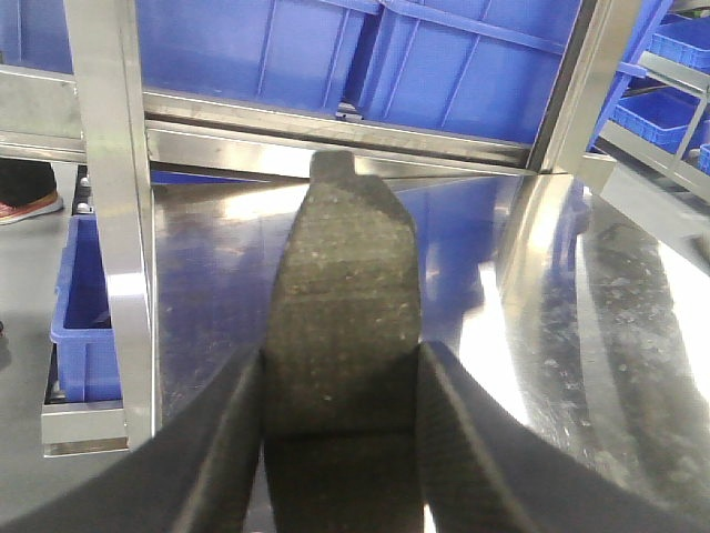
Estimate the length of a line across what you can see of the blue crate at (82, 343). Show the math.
Physical span: about 28.2 cm
Edge pixels: (67, 244), (92, 400)
Span in the image = sqrt((92 - 67)^2 + (400 - 244)^2) = 158 px
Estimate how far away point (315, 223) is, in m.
0.121
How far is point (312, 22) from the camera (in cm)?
72.6
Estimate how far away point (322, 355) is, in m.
0.111
